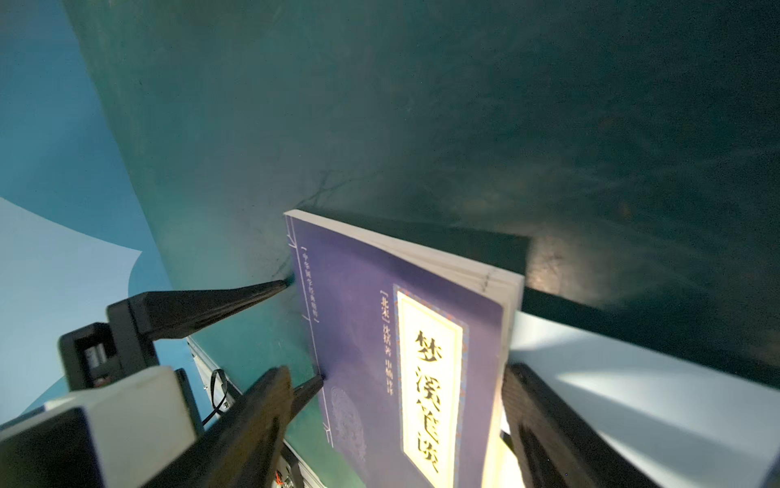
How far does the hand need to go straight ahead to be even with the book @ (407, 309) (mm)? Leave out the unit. 25
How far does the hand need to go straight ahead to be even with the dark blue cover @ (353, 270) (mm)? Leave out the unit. 48
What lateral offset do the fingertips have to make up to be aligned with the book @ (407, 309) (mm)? right 7
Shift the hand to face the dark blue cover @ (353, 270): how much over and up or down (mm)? left 18; up 15
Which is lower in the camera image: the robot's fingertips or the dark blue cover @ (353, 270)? the robot's fingertips
